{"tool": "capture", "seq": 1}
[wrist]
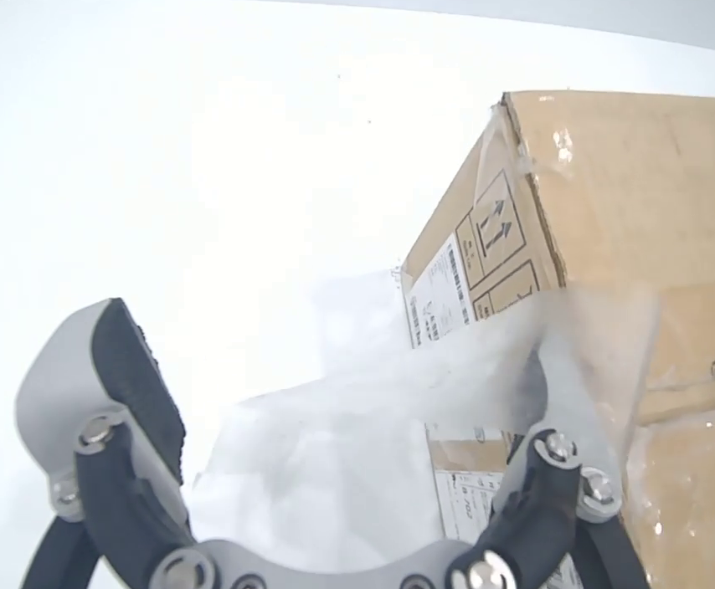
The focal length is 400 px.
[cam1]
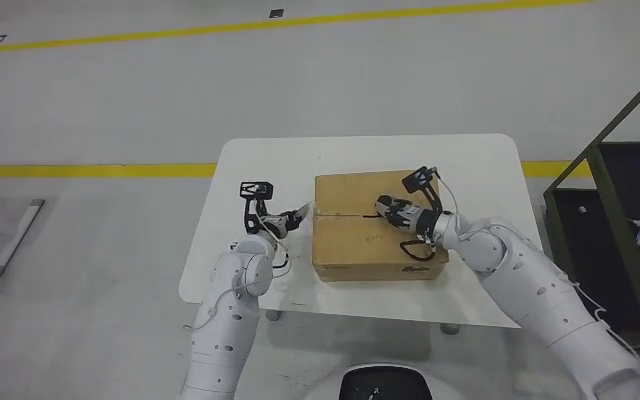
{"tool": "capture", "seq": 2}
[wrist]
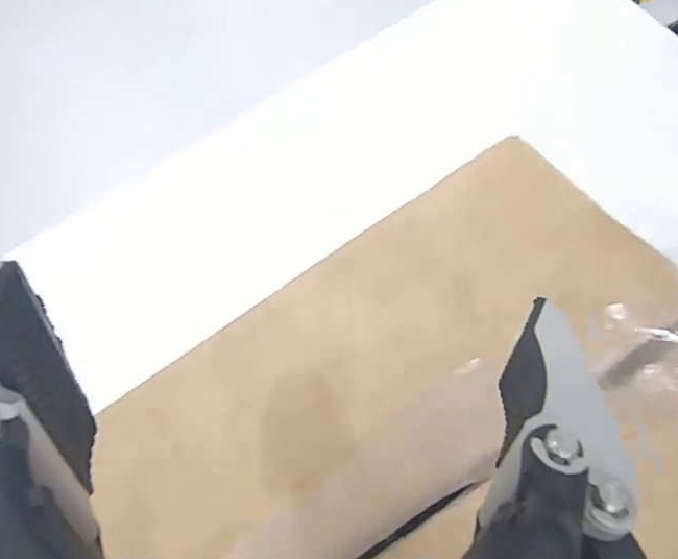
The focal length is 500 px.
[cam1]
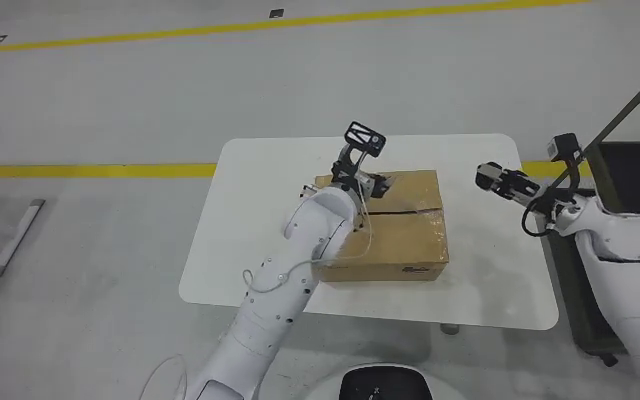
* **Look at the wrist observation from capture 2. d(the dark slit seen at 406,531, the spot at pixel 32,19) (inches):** 75
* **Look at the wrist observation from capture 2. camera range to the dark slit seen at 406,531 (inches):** 8
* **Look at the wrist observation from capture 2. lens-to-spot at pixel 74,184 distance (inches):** 49
